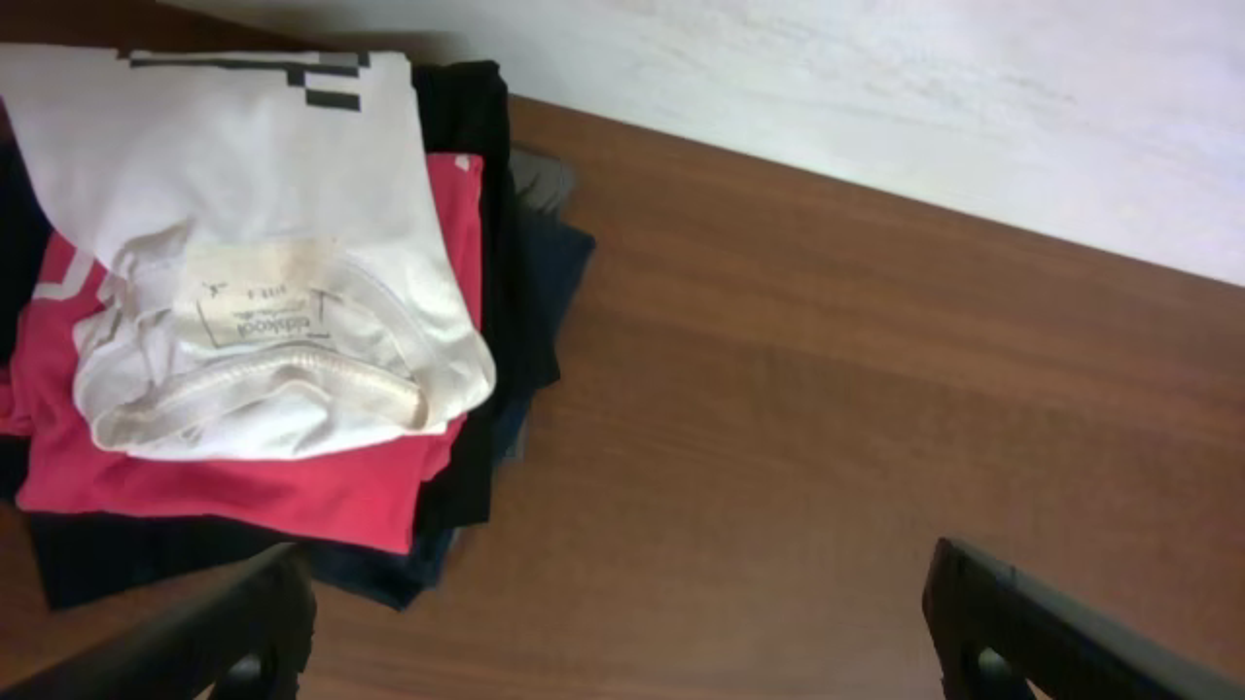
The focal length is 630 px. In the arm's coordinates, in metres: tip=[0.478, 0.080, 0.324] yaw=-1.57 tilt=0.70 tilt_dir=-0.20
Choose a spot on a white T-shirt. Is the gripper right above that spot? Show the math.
White T-shirt: at (255, 234)
Where the gripper would land: (537, 515)
Error right in the image: about -0.145 m
Error up in the image: about 0.133 m
Image right, in the arm's axes = (cos(yaw), sin(yaw)) = (cos(-1.57), sin(-1.57)) = (0.001, -1.000)
Image up, in the arm's axes = (-sin(yaw), cos(yaw)) = (1.000, 0.001)
Move = error right * image right + error up * image up = -0.145 * (0.001, -1.000) + 0.133 * (1.000, 0.001) = (0.133, 0.145) m
New position = tip + move = (0.478, 0.080) + (0.133, 0.145) = (0.611, 0.225) m
Length of the move = sqrt(0.133^2 + 0.145^2) = 0.197 m
Lined up (within 0.02 m)? 0.197 >= 0.02, so no
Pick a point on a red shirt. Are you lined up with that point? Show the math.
Red shirt: at (294, 489)
Where the gripper would land: (537, 515)
Error right in the image: about -0.126 m
Error up in the image: about 0.013 m
Image right, in the arm's axes = (cos(yaw), sin(yaw)) = (cos(-1.57), sin(-1.57)) = (0.001, -1.000)
Image up, in the arm's axes = (-sin(yaw), cos(yaw)) = (1.000, 0.001)
Move = error right * image right + error up * image up = -0.126 * (0.001, -1.000) + 0.013 * (1.000, 0.001) = (0.013, 0.126) m
New position = tip + move = (0.478, 0.080) + (0.013, 0.126) = (0.491, 0.206) m
Length of the move = sqrt(0.013^2 + 0.126^2) = 0.127 m
Lined up (within 0.02 m)? 0.127 >= 0.02, so no
